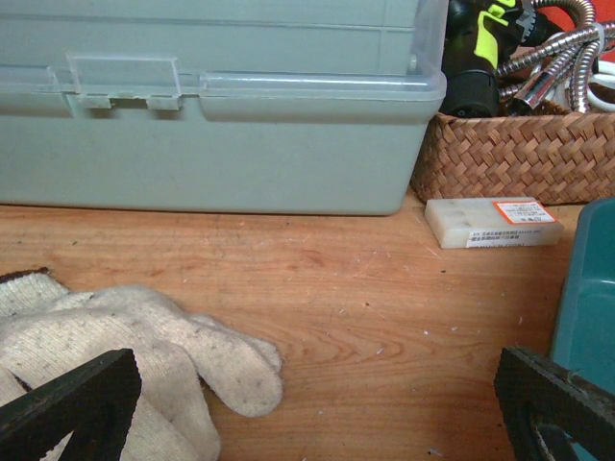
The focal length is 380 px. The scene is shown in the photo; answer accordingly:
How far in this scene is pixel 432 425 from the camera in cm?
18.3

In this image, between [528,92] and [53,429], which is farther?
[528,92]

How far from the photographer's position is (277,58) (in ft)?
0.80

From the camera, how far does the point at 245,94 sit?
24.9 cm

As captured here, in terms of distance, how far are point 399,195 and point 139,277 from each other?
8.20 inches

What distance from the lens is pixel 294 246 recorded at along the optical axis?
295 millimetres

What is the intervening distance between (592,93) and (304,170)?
0.980 feet

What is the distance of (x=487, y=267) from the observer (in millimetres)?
278

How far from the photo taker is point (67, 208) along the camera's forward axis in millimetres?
330

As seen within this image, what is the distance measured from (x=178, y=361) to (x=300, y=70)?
193mm

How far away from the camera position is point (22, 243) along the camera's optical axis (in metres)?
0.29

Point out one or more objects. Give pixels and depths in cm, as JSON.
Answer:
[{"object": "wicker basket", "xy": [509, 154], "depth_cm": 30.5}, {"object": "grey bin", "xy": [211, 144], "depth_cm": 27.8}, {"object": "white glove", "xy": [115, 336], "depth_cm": 17.6}]

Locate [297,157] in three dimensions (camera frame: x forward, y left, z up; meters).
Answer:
(0.284, 0.013, 0.058)

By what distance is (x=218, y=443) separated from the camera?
0.17 m

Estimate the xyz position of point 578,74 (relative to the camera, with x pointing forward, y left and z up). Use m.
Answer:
(0.319, -0.228, 0.139)

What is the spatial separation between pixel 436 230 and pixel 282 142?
0.14 metres

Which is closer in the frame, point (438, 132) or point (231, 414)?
point (231, 414)

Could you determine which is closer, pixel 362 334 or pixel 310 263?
pixel 362 334
